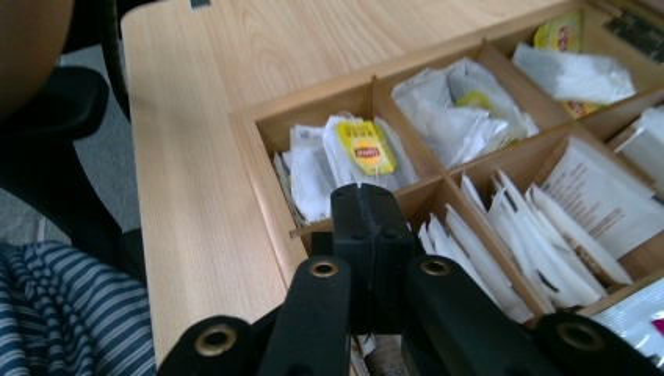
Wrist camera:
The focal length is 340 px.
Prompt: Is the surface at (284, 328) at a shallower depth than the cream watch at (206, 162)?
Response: I can't see the cream watch here.

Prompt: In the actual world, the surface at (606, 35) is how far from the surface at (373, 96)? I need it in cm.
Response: 14.0 cm

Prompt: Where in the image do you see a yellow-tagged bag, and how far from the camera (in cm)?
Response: (364, 146), 17.5 cm

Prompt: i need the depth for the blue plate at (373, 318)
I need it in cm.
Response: I don't see any blue plate in this image.

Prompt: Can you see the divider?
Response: Yes

